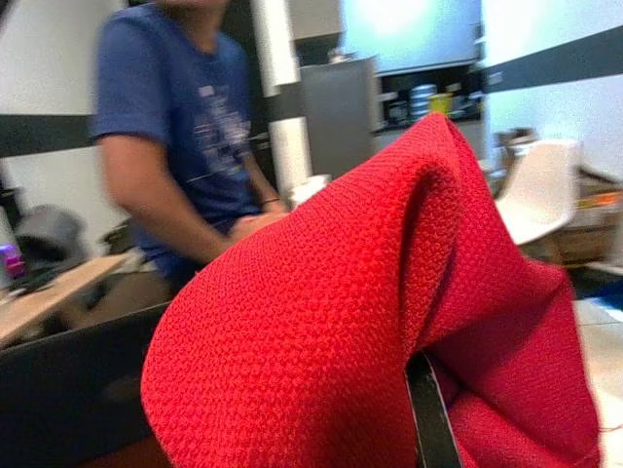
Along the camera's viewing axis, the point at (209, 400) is 6.0 centimetres out.
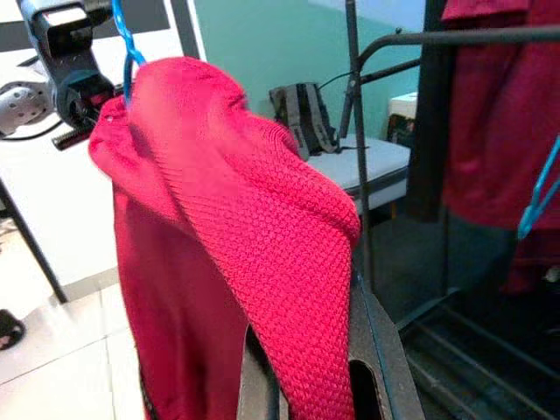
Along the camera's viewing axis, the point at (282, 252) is 6.6 centimetres out.
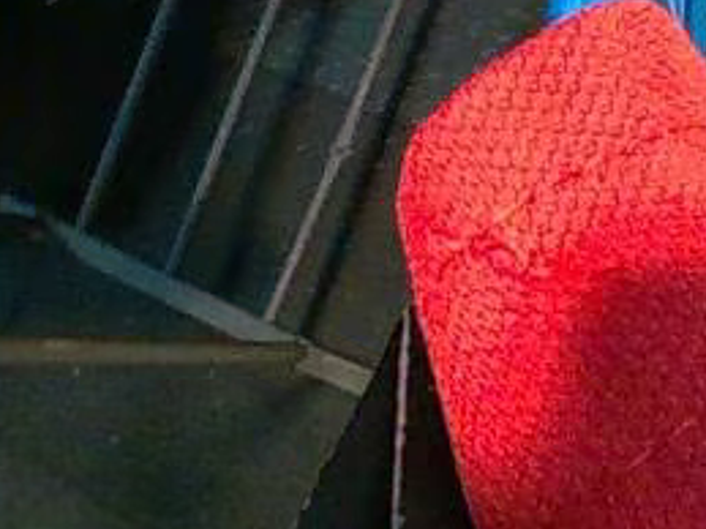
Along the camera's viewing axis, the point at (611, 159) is 6.8 centimetres out.
